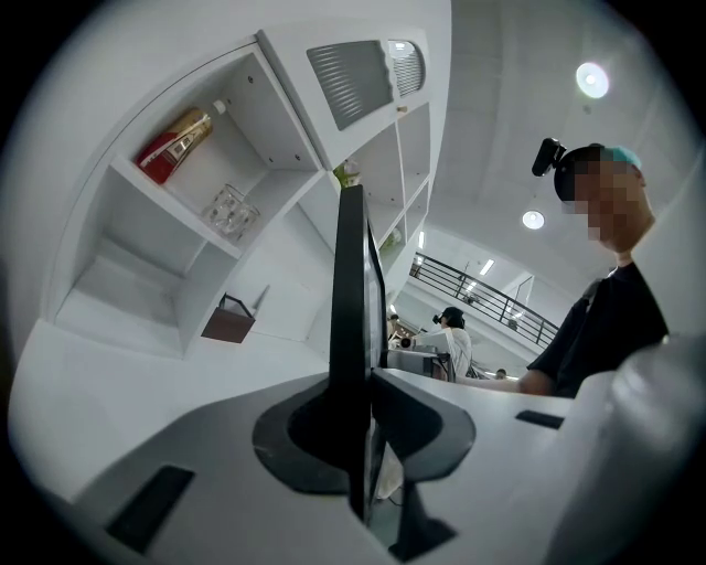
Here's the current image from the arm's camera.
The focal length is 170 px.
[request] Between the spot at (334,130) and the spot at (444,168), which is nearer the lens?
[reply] spot at (334,130)
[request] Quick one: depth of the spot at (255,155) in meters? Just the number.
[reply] 0.349
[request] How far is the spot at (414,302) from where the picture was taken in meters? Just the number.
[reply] 4.503
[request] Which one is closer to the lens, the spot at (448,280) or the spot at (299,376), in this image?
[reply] spot at (299,376)
